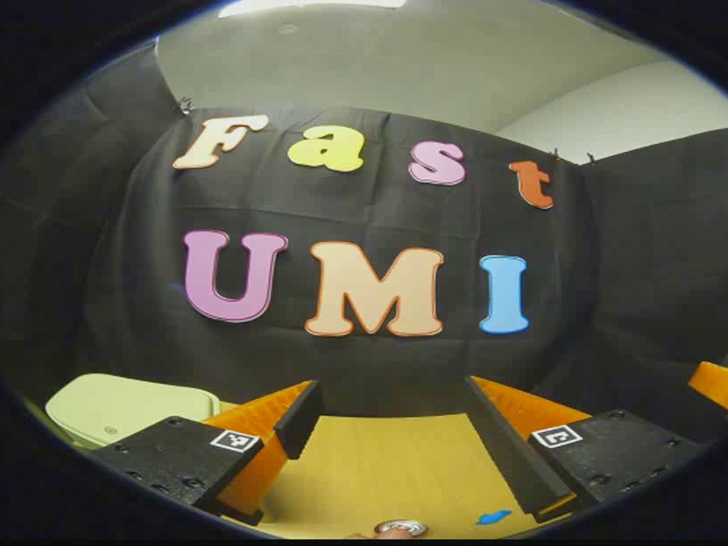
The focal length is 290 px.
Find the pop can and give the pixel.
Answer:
(398,529)

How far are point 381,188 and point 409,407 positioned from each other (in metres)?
0.677

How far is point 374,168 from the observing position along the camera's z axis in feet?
2.432

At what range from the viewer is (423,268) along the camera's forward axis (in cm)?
67.8

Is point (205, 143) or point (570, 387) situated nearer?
point (570, 387)

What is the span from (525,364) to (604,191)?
0.635 m

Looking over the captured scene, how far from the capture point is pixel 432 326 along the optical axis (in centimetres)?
66.9

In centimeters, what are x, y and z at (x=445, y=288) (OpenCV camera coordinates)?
(20.3, 4.6, 67.6)

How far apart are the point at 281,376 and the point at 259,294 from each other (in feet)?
0.815

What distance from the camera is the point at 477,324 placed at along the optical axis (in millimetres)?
657

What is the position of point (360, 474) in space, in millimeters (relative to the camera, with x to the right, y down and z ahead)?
(-25, 535, 491)

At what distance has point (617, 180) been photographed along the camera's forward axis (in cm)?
49.6

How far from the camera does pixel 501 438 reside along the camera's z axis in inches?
3.06

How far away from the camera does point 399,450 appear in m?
0.610

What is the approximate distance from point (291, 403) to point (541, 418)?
111 mm

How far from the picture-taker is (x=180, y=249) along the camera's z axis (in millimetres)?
669

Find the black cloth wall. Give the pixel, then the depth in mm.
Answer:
[622, 304], 468 mm

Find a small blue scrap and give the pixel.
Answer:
(494, 517)

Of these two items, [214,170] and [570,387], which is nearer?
[570,387]

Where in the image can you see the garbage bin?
[122,406]

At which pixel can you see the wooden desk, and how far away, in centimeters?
(392, 463), 55.8 centimeters
